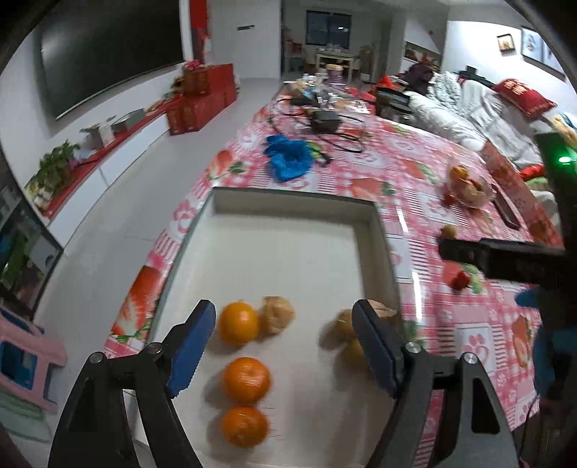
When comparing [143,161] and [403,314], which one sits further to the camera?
[143,161]

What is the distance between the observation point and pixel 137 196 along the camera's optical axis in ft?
3.86

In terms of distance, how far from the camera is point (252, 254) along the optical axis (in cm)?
24.2

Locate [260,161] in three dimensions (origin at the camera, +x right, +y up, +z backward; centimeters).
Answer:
(-4.0, 14.9, -37.3)

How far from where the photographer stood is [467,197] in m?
0.30

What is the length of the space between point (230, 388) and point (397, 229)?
0.27 metres

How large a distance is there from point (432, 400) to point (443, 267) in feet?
0.55

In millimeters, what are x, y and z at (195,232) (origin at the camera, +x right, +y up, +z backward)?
(-95, 14, -228)

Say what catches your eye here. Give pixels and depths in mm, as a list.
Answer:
- white tray [288, 252]: 245 mm
- oranges [246, 380]: 131 mm

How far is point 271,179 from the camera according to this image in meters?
0.34

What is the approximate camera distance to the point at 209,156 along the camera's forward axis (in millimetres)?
1459

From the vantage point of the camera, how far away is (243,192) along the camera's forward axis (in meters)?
0.26

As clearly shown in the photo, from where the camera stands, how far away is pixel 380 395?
0.485ft

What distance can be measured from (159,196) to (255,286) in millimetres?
1254

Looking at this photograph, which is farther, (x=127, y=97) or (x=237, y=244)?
(x=127, y=97)

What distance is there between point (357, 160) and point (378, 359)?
1.273ft

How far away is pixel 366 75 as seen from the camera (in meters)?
4.09

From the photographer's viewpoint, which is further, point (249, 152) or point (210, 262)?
point (249, 152)
